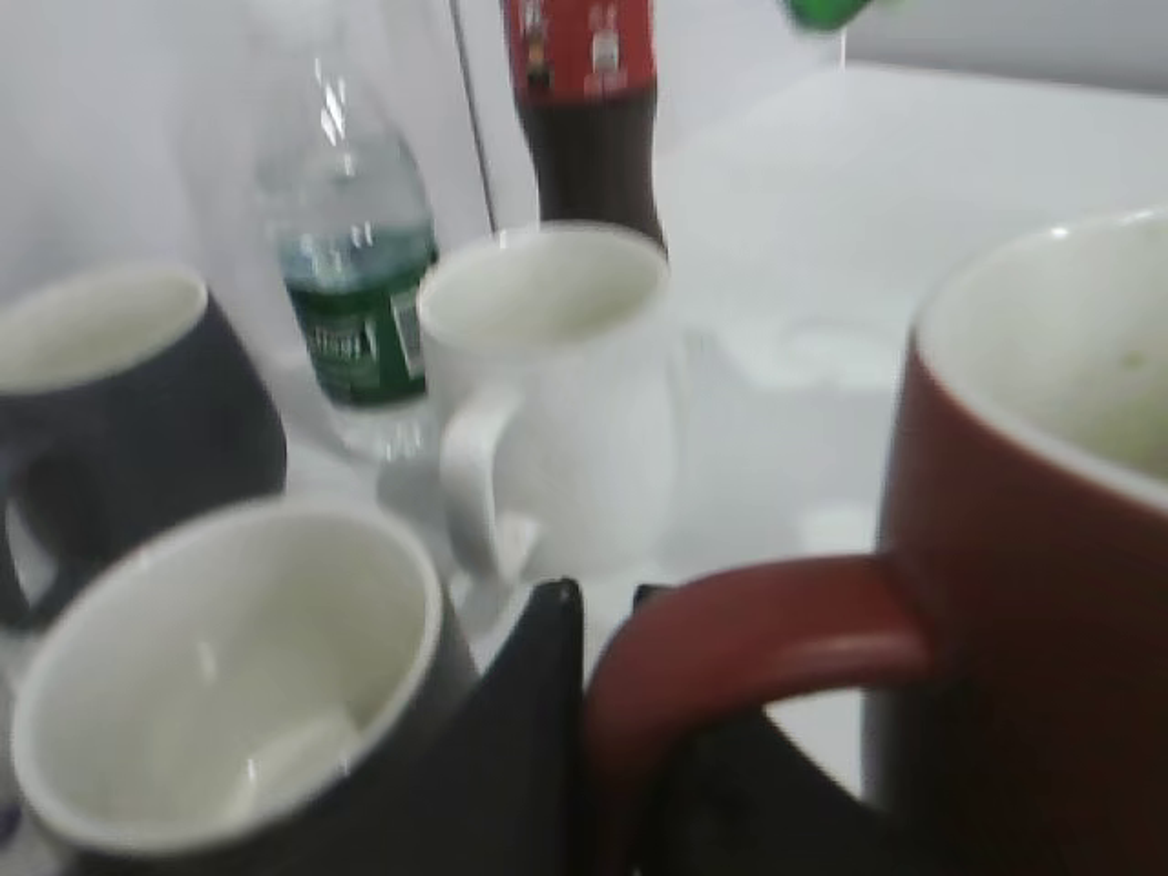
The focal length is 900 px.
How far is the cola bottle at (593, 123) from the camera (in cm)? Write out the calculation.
Real size ≈ 5.4 cm
Edges: (524, 128), (653, 119)
Apparent size = √((653 - 524)² + (128 - 119)²) = 129 px
Depth = focal length · real size / apparent size = 900 · 5.4 / 129 = 37.7 cm
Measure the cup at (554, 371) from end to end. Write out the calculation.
Real size ≈ 12.1 cm
Edges: (536, 229), (580, 574)
Apparent size = √((580 - 536)² + (574 - 229)²) = 348 px
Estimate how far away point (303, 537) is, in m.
0.208
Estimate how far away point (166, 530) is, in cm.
29.9
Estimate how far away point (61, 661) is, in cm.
17.4
